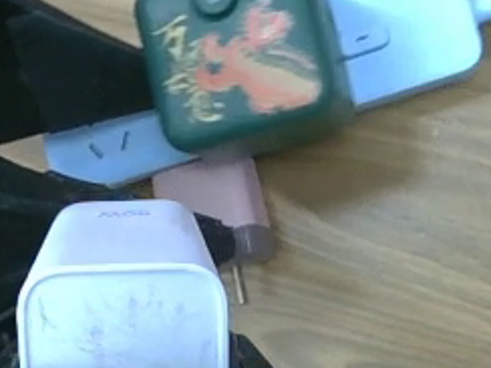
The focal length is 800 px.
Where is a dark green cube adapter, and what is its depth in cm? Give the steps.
Location: (248, 77)
Edges: (149, 78), (334, 27)
Size in pixels = √((334 − 149)² + (78 − 27)²) = 192 px
Real size ≈ 6.1 cm
Depth = focal length × real size ÷ size in pixels = 800 × 6.1 ÷ 192 = 25.4 cm
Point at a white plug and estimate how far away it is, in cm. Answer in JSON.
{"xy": [123, 302], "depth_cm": 11.8}
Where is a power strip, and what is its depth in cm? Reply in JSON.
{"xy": [405, 17], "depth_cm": 28.3}
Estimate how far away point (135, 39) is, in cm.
36.3
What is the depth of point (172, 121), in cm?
25.8
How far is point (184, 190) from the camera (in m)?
0.321
